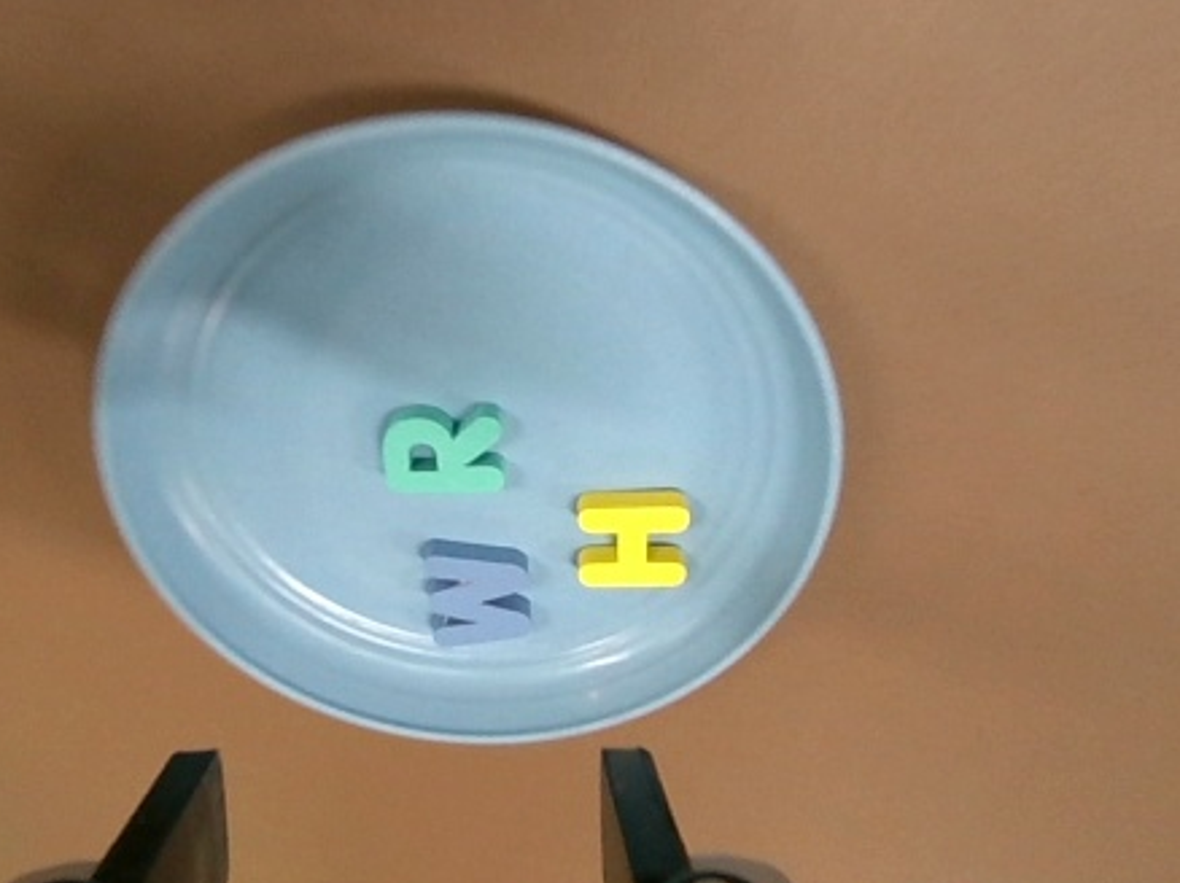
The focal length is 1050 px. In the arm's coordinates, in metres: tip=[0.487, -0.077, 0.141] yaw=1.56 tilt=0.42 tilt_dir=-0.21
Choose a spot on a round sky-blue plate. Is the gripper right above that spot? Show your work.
Round sky-blue plate: pixel (453, 313)
Going straight down, the gripper lands at: (477, 374)
Gap right in the image ≈ -0.006 m
Gap up in the image ≈ 0.018 m
Image right, in the arm's axes = (cos(yaw), sin(yaw)) = (cos(1.56), sin(1.56)) = (0.011, 1.000)
Image up, in the arm's axes = (-sin(yaw), cos(yaw)) = (-1.000, 0.011)
Move = gap right * image right + gap up * image up = -0.006 * (0.011, 1.000) + 0.018 * (-1.000, 0.011) = (-0.018, -0.006) m
New position = tip + move = (0.487, -0.077) + (-0.018, -0.006) = (0.469, -0.083) m
Length of the move = sqrt((-0.018)^2 + (-0.006)^2) = 0.019 m
Lined up (within 0.02 m)? 0.019 < 0.02, so yes
